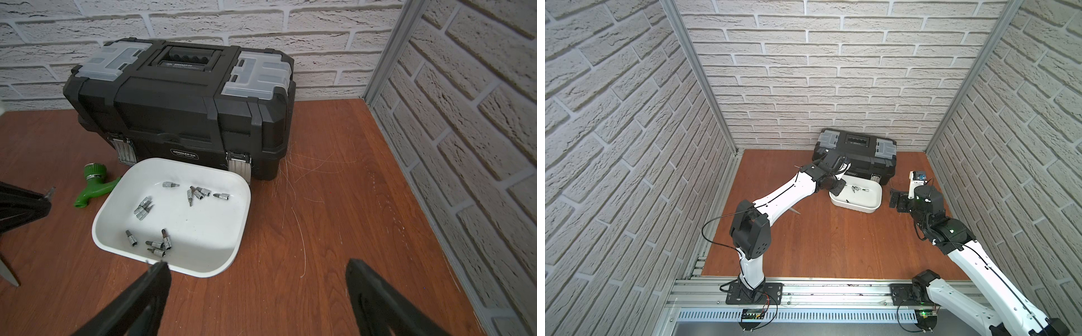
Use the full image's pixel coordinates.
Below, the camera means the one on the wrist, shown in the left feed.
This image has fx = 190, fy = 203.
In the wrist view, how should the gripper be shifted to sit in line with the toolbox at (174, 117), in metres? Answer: 0.142 to the left, then 0.016 up
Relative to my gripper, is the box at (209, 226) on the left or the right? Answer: left
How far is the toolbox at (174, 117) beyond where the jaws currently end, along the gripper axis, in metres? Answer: 0.247
